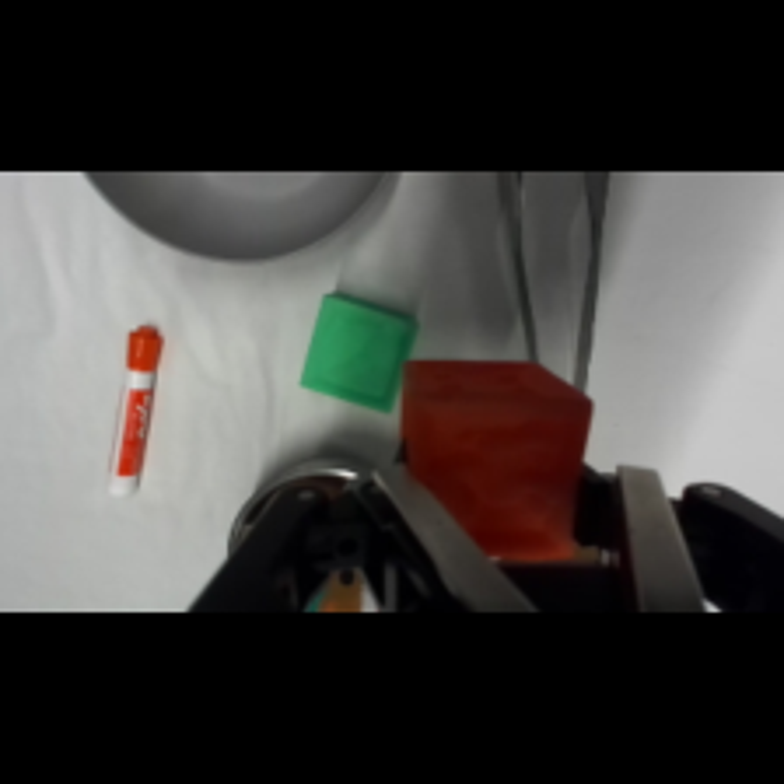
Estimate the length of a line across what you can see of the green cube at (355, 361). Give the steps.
Physical span ≈ 5.5 cm
Edge pixels: (344, 396), (374, 307)
Apparent span = √((374 − 344)² + (396 − 307)²) = 94 px
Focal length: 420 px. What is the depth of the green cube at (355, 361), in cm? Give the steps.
Distance from the camera = focal length × physical span / apparent span = 420 × 5.5 / 94 = 24.6 cm
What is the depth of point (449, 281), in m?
0.281
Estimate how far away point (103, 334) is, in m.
0.293
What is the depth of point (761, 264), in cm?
27.5
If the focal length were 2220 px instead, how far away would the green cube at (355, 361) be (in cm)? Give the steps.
Distance from the camera = focal length × physical span / apparent span = 2220 × 5.5 / 94 = 129.9 cm
